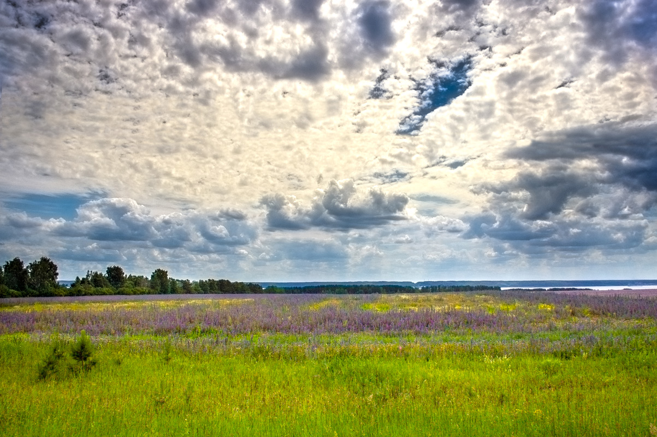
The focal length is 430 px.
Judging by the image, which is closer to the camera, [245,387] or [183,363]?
[245,387]

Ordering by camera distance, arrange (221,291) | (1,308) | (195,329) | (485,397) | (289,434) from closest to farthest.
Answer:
(289,434) → (485,397) → (195,329) → (1,308) → (221,291)

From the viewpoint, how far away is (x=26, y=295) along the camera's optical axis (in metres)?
46.9

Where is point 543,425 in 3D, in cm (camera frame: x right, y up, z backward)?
(323, -311, -646)

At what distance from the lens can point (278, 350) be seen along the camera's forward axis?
13.6 metres

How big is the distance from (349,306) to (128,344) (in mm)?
18968

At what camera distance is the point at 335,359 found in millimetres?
11992

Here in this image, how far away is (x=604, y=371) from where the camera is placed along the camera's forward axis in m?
10.6

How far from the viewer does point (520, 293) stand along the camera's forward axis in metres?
41.7

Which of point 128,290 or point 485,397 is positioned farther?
point 128,290

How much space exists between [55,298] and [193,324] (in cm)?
2685

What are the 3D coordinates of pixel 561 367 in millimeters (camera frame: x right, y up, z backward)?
(5910, -3794, -10953)

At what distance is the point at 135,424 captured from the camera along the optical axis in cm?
698

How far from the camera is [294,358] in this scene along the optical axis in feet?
42.4

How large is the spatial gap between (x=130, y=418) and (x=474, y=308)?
25837 millimetres

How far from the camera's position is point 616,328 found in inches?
729

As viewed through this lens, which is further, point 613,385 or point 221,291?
point 221,291

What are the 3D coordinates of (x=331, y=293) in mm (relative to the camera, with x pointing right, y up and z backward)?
(351, -9644, -55375)

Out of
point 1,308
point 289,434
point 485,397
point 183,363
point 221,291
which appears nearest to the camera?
point 289,434

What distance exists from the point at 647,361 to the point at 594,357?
4.30 feet

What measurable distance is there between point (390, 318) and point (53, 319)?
19051 millimetres

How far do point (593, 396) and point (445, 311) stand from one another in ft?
62.9

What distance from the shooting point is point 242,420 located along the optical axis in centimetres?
700
